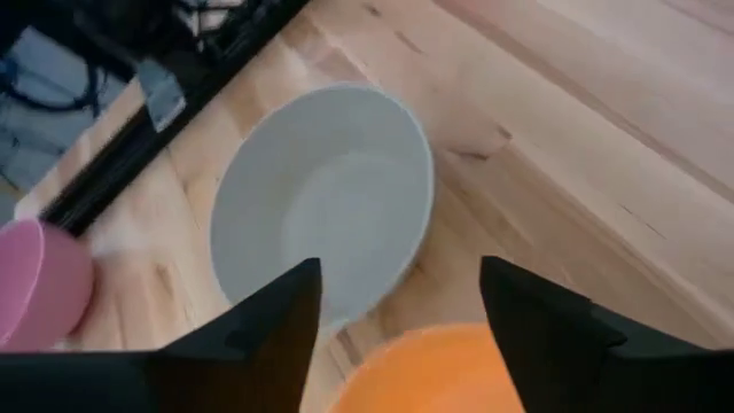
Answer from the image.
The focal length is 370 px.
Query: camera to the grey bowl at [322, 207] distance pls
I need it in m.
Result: 0.31
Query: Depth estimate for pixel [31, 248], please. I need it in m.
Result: 0.41
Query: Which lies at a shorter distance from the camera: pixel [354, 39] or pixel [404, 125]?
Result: pixel [404, 125]
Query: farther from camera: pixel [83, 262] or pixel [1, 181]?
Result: pixel [1, 181]
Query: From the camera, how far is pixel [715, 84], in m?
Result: 0.21
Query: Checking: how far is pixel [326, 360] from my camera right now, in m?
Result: 0.26
